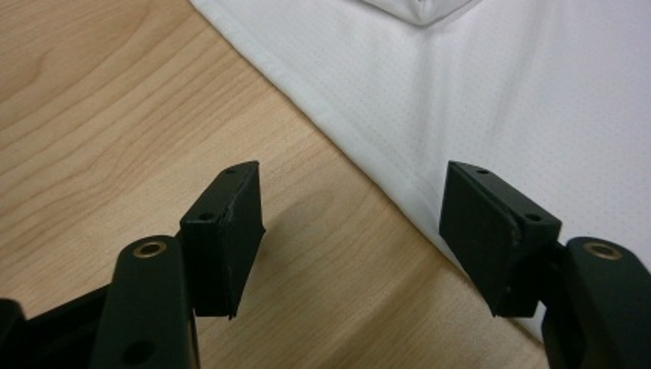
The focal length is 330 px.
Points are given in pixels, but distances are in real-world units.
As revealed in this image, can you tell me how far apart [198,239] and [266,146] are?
0.203ft

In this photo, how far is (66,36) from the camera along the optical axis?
0.489ft

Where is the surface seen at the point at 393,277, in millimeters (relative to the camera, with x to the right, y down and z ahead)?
(21, 29, 104)

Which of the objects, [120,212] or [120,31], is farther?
[120,31]

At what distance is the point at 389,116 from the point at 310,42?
0.050m

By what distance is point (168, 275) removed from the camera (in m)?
0.060

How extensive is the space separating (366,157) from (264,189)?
3.8 cm

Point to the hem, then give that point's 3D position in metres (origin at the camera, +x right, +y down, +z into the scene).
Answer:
[399,191], at (0.026, 0.002, 0.116)

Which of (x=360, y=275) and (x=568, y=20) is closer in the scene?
(x=360, y=275)

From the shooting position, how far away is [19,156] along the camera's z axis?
123mm

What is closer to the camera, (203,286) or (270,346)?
(203,286)

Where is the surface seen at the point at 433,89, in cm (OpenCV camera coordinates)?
(4.4, -3.8, 13.5)

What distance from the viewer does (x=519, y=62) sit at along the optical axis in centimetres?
14.1

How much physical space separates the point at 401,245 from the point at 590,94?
0.103m

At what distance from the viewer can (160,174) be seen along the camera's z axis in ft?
0.393

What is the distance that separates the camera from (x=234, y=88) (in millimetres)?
136

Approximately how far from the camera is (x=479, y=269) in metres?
0.075

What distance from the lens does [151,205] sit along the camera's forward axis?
0.377ft
